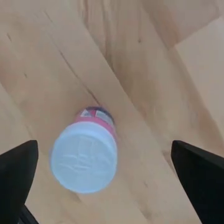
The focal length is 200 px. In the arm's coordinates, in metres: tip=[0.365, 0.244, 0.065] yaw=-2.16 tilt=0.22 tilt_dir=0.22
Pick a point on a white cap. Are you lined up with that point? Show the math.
White cap: at (84, 156)
Where the gripper would land: (107, 147)
Error right in the image ≈ -0.012 m
Error up in the image ≈ -0.004 m
Image right, in the arm's axes = (cos(yaw), sin(yaw)) = (cos(-2.16), sin(-2.16)) = (-0.556, -0.831)
Image up, in the arm's axes = (-sin(yaw), cos(yaw)) = (0.831, -0.556)
Move = error right × image right + error up × image up = -0.012 × (-0.556, -0.831) + (-0.004) × (0.831, -0.556) = (0.003, 0.012) m
Goal = tip + move = (0.365, 0.244) + (0.003, 0.012) = (0.368, 0.256) m
Length of the move = √(0.003² + 0.012²) = 0.012 m
Lined up (within 0.02 m)? 0.012 < 0.02, so yes
